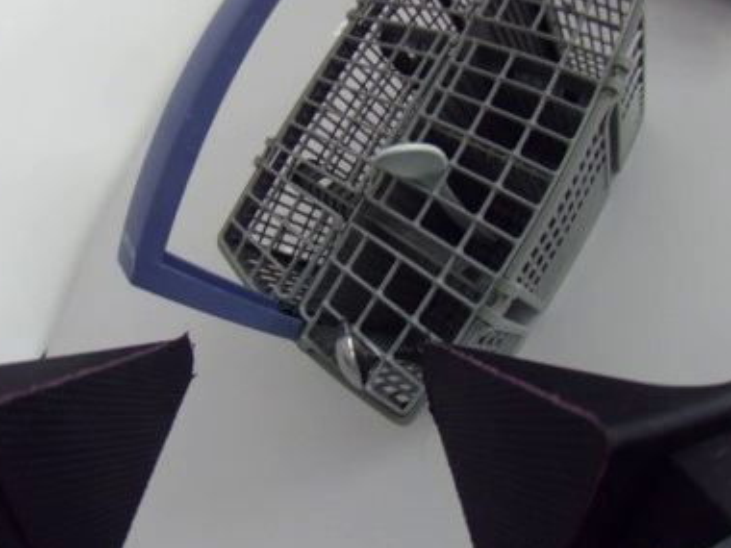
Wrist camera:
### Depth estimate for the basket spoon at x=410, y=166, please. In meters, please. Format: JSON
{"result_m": 0.162}

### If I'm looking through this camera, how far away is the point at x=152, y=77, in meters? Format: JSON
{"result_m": 0.533}

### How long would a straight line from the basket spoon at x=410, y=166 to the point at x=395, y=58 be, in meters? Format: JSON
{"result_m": 0.072}

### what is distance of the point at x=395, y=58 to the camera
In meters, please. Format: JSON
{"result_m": 0.194}

